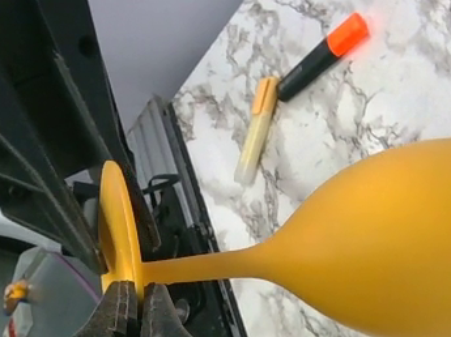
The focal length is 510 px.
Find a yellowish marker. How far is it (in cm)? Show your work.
Pixel: (264, 105)
Opposite edges: (243, 185), (271, 77)
Size in pixels = √((271 − 243)² + (185 − 77)²) = 112 px
Actual size ≈ 11.7 cm
Distance from the camera = focal length × actual size ÷ size in pixels = 510 × 11.7 ÷ 112 = 53.3 cm
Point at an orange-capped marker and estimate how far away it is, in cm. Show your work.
Pixel: (350, 32)
Opposite edges: (278, 97), (364, 21)
Size in pixels = √((364 − 278)² + (97 − 21)²) = 115 px
Actual size ≈ 10.7 cm
Distance from the camera = focal length × actual size ÷ size in pixels = 510 × 10.7 ÷ 115 = 47.5 cm
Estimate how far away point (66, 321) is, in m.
0.843
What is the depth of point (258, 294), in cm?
48.6
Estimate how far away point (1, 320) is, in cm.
267.9
